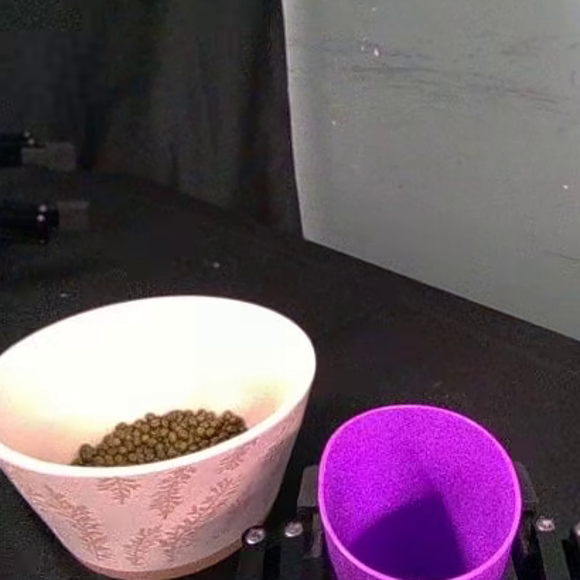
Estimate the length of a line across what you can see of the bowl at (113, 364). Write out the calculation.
Real size ~ 12.7 cm
Edge pixels: (39, 515), (286, 319)
Size in the image = sqrt((286 - 39)**2 + (515 - 319)**2) = 315 px
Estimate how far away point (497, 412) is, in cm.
34.7
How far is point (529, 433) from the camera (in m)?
0.330
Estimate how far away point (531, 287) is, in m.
0.779
